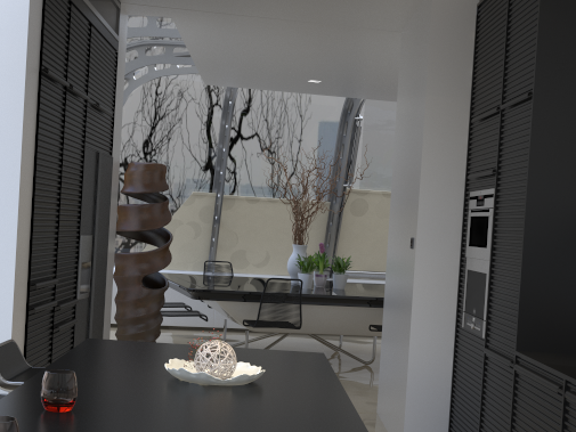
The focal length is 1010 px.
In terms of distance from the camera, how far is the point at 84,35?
238 inches

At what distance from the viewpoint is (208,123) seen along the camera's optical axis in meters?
12.6

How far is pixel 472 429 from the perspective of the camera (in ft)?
18.6

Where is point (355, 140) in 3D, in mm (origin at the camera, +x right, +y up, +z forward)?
(844, 947, 12876)

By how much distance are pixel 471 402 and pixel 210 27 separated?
12.4 feet

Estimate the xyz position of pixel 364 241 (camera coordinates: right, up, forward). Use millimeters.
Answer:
(1013, -337, 13536)

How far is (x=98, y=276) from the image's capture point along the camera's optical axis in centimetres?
688

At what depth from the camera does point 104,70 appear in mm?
6761

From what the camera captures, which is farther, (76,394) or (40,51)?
(40,51)

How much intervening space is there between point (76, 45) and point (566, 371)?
329 centimetres

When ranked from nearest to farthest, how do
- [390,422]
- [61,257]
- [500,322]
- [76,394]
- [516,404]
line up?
[76,394] → [516,404] → [500,322] → [61,257] → [390,422]

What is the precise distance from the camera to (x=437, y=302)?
20.6 ft

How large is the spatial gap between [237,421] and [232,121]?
987 cm

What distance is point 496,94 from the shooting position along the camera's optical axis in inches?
222

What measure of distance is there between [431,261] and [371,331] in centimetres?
382

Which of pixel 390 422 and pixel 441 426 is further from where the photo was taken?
pixel 390 422

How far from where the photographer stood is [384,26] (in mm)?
7593

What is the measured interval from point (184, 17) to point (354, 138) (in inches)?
219

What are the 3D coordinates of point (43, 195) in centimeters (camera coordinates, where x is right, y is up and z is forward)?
(-126, 11, 516)

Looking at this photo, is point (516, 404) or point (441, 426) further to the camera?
point (441, 426)

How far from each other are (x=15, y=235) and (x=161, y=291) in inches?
136

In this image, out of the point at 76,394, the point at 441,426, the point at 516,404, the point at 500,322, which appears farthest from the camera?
the point at 441,426

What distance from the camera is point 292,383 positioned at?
11.1 feet
